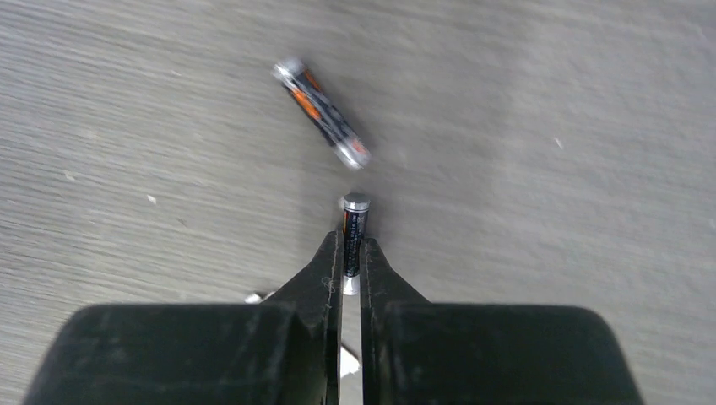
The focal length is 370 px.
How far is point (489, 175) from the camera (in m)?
0.14
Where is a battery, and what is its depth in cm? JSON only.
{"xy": [296, 79], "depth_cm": 12.2}
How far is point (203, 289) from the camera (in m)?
0.17
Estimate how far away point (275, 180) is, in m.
0.14
